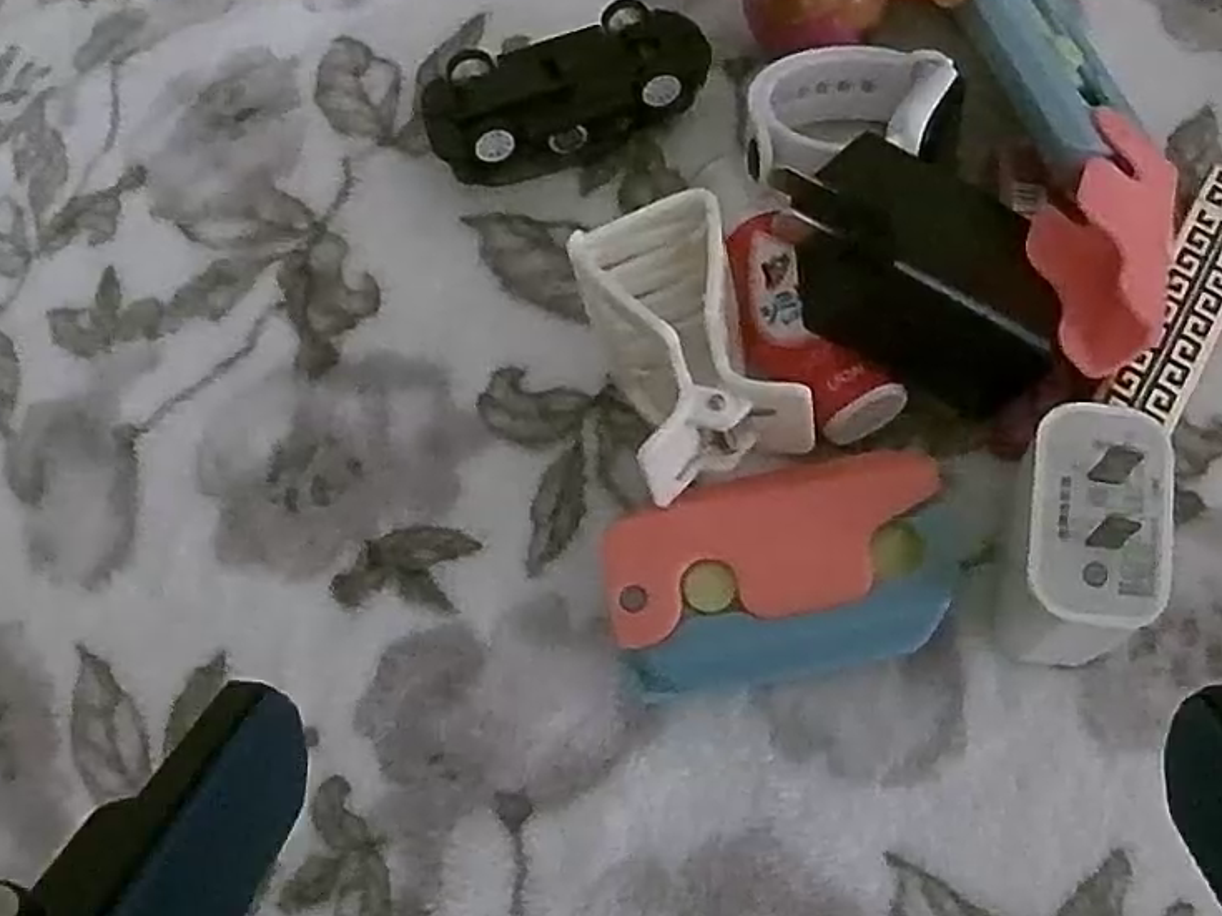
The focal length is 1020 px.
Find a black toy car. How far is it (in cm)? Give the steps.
Location: (562, 100)
Edge pixels: (428, 138), (708, 44)
Span in pixels = √((708 - 428)² + (138 - 44)²) = 295 px
True span ≈ 7.5 cm
Distance from the camera = focal length · true span / span in pixels = 1020 · 7.5 / 295 = 25.9 cm
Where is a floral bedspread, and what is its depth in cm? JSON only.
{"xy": [64, 348], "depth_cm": 25.9}
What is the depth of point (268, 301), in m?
0.258
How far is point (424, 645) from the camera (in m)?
0.218
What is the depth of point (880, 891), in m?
0.190
